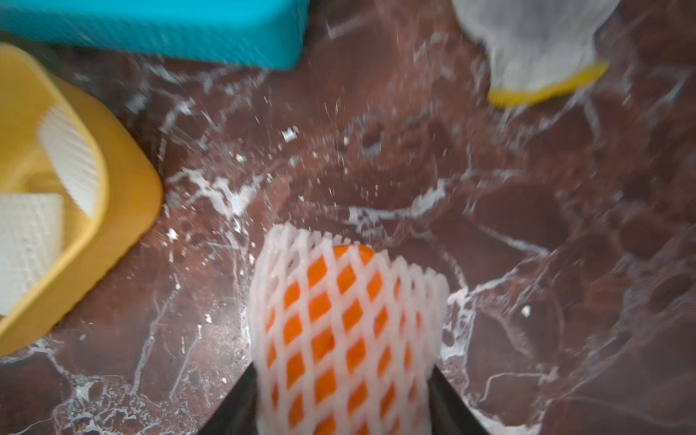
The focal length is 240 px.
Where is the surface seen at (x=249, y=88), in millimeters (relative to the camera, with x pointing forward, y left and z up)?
(225, 83, 111)

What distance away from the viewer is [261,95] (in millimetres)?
224

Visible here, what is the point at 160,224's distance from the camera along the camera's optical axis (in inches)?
9.20

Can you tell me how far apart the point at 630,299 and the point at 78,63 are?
53.2 cm

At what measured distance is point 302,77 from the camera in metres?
0.220

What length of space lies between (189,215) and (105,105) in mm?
135

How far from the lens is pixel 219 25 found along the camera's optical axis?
12.0 cm

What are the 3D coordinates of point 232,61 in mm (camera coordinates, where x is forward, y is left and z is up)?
(212, 93, 127)

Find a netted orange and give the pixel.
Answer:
(346, 320)

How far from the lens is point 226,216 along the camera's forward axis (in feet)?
0.745

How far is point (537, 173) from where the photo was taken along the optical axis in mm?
199

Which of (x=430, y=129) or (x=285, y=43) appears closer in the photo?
(x=285, y=43)

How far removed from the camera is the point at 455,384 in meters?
0.205

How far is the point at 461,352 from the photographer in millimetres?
205

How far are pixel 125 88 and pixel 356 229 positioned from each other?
258mm

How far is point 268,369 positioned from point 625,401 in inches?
11.39

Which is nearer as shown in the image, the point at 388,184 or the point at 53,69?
the point at 388,184

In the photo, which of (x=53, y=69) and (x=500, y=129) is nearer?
(x=500, y=129)
